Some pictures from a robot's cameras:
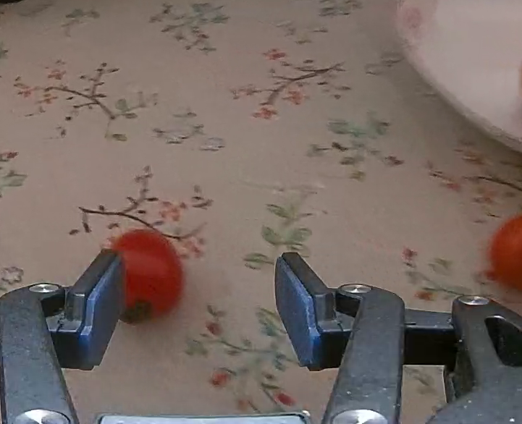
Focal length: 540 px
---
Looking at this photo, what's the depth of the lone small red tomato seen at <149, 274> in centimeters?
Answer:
17.9 cm
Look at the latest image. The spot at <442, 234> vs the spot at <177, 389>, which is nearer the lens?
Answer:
the spot at <177, 389>
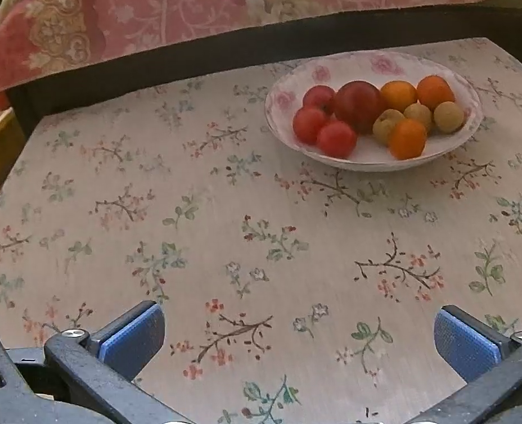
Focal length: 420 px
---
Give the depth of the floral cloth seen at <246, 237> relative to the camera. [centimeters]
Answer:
28.9 cm
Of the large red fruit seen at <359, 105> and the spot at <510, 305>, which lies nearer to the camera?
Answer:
the spot at <510, 305>
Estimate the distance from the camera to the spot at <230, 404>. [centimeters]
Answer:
20.5 cm
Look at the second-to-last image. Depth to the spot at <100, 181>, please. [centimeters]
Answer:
23.0 cm
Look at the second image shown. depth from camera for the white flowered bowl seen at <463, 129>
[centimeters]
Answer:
29.8 cm
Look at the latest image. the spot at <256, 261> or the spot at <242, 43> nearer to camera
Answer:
the spot at <256, 261>
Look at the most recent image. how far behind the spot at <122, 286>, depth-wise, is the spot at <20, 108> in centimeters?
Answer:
19.5 cm
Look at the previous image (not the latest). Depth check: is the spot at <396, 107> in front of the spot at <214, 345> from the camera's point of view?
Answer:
no
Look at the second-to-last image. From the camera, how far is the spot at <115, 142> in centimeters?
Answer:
24.4 cm
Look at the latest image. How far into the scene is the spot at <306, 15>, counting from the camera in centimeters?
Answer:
42.3 cm
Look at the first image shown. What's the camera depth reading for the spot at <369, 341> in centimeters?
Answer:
9.0 cm
